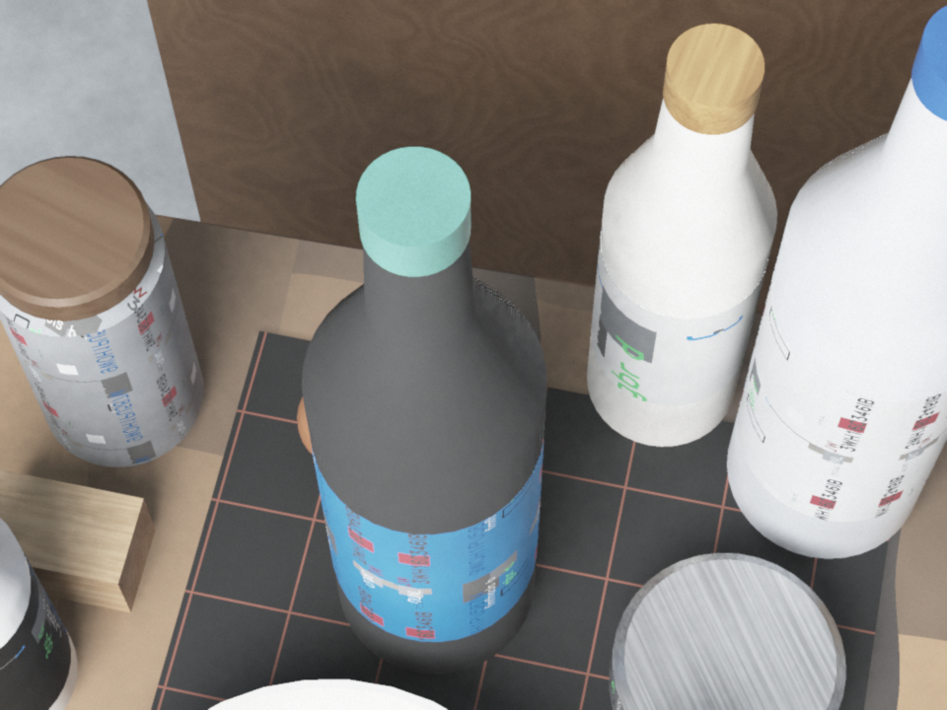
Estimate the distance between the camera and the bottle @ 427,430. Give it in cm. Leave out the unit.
64.7
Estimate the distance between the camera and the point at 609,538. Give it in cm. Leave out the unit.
85.5
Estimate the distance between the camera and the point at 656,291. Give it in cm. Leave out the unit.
75.4
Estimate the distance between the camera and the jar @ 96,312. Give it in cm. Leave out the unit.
75.1
